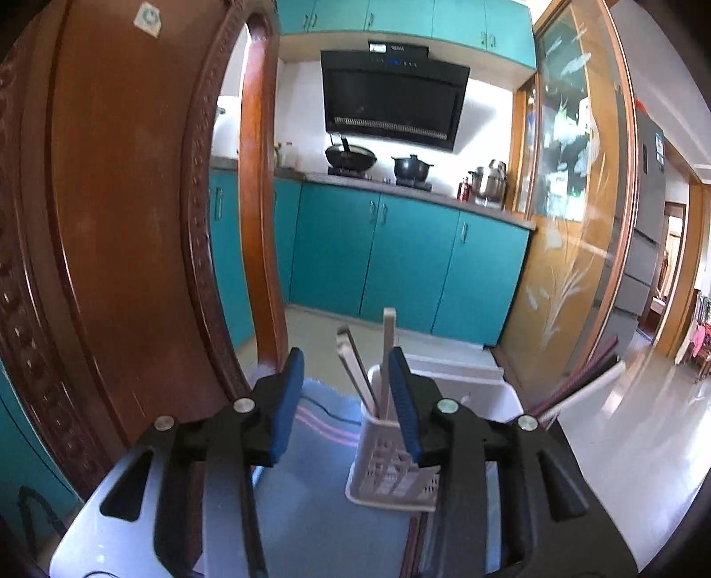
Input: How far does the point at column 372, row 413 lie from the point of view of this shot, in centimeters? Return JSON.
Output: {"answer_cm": 18.4}
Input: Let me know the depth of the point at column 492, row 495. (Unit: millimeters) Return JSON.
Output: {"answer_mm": 230}
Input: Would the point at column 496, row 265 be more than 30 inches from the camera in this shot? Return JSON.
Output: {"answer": true}
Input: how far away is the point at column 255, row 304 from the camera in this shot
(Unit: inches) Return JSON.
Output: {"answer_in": 11.7}
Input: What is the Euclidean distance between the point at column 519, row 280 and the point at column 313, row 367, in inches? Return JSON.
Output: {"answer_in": 48.2}
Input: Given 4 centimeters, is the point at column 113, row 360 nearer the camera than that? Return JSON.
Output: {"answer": false}
